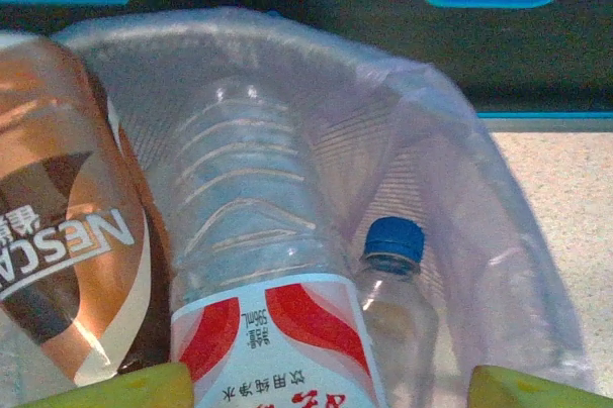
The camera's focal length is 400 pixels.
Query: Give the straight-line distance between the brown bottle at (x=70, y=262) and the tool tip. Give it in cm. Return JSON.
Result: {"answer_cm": 8.2}
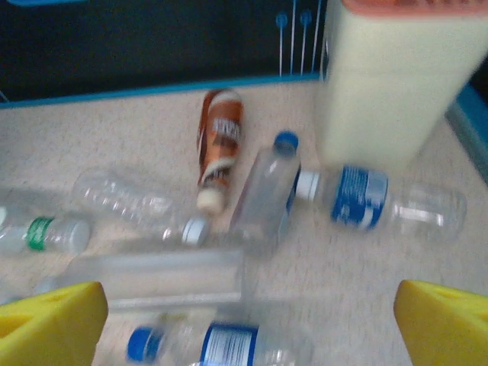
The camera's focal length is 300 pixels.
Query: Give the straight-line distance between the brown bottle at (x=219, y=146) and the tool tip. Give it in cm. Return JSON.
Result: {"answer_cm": 28.0}
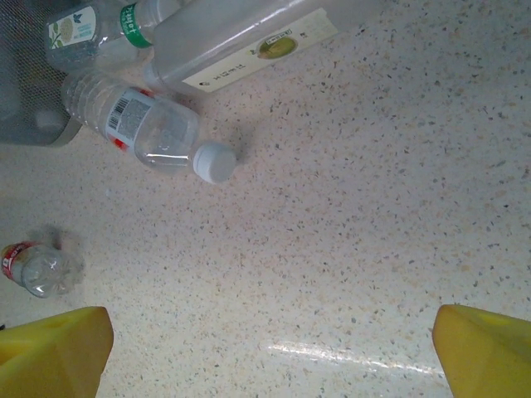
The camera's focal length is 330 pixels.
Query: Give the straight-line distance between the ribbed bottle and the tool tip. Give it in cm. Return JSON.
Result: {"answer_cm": 21.2}
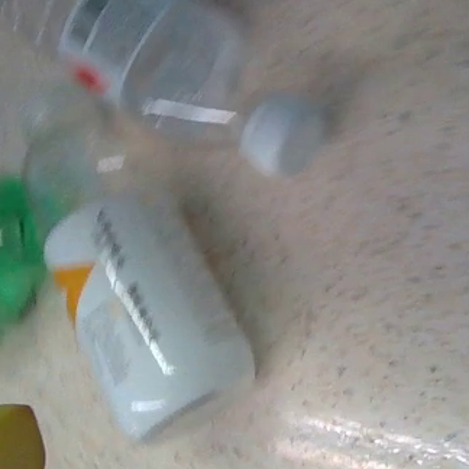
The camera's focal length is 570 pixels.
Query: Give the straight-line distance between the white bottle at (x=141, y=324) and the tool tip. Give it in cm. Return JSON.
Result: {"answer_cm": 15.4}
